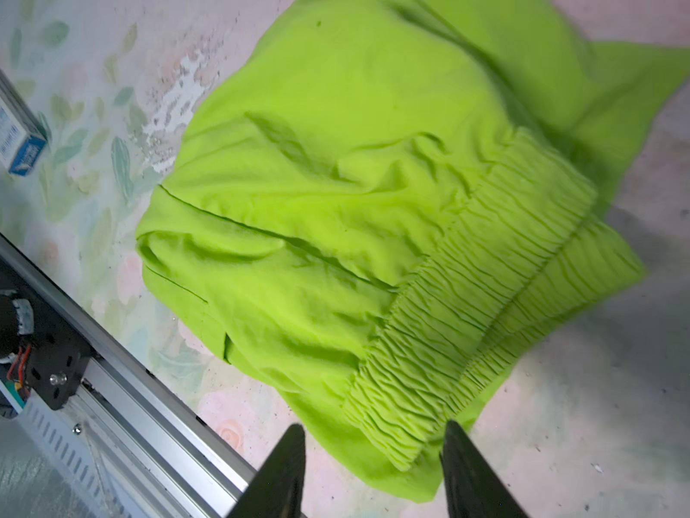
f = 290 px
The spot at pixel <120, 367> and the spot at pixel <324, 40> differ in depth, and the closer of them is the spot at pixel <324, 40>.
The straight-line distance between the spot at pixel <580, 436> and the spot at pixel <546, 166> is 6 inches.
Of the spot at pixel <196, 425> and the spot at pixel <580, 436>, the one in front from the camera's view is the spot at pixel <580, 436>.
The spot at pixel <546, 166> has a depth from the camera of 5 inches.
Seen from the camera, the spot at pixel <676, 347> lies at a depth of 6 inches.
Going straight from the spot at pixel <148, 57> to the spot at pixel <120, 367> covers 11 inches.
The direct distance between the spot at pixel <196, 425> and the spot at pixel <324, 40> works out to 11 inches.
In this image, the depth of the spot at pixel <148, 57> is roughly 12 inches.
